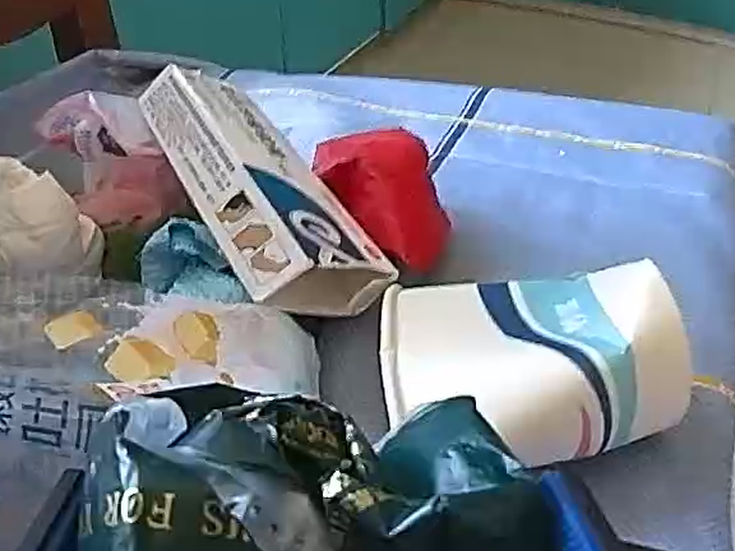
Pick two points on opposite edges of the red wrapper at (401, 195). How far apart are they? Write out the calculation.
True size ≈ 6.1 cm
Opposite edges: (349, 134), (447, 250)
Apparent size = √((447 − 349)² + (250 − 134)²) = 152 px
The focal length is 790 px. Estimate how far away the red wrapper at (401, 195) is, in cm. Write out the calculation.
Depth = focal length × true size / apparent size = 790 × 6.1 / 152 = 31.7 cm
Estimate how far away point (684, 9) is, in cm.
153.1
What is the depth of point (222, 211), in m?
0.266
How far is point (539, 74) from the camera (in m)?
1.433
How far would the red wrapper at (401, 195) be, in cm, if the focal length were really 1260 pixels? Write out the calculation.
Depth = focal length × true size / apparent size = 1260 × 6.1 / 152 = 50.6 cm
